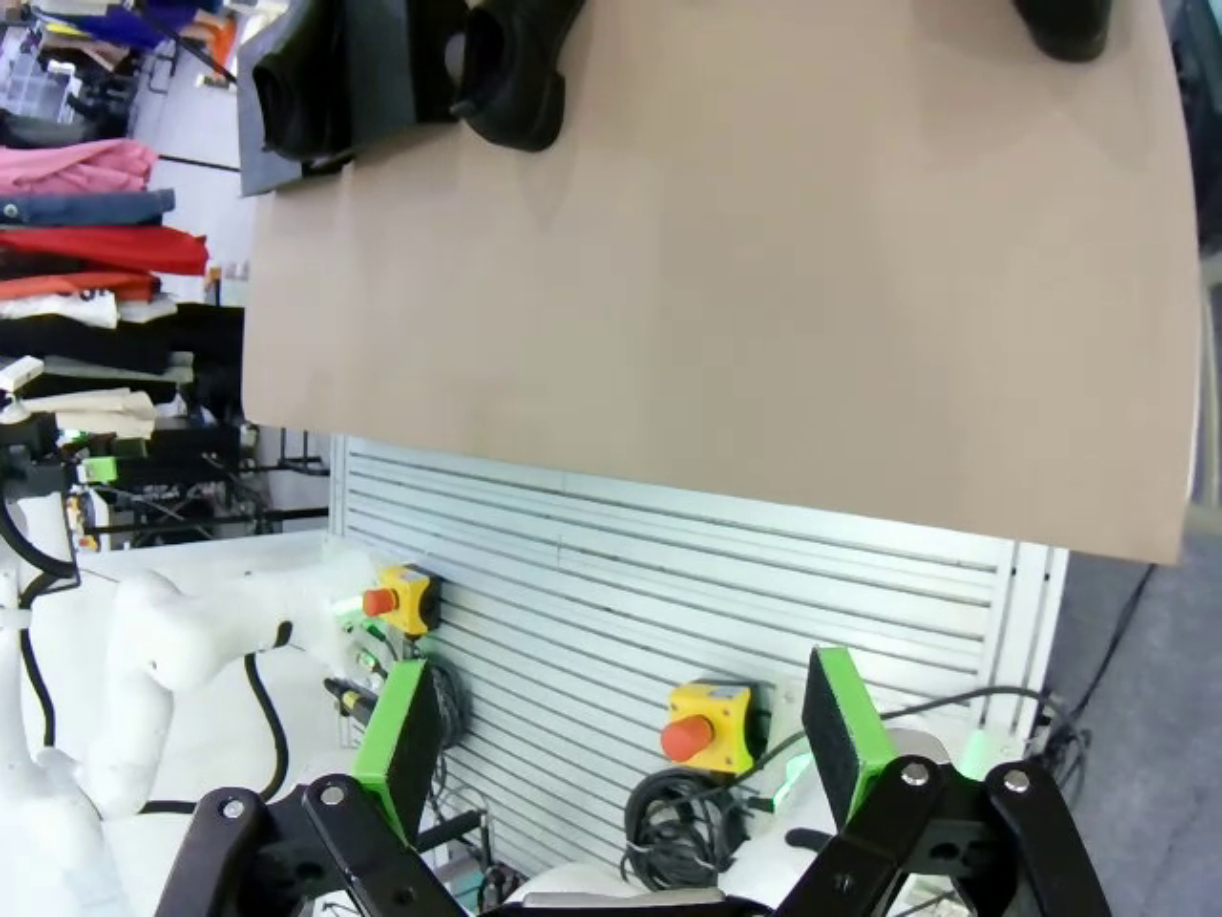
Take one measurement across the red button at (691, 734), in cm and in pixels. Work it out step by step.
True span ≈ 4.9 cm
Endpoints: (663, 749), (711, 725)
Apparent span = √((711 − 663)² + (749 − 725)²) = 54 px
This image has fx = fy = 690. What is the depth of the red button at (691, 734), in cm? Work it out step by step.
Distance = focal length × true span / apparent span = 690 × 4.9 / 54 = 62.6 cm
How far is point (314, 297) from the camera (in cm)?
86.5
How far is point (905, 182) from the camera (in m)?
0.408
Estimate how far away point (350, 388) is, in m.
0.815
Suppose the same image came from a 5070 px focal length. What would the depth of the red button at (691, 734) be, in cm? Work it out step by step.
Distance = focal length × true span / apparent span = 5070 × 4.9 / 54 = 460.1 cm
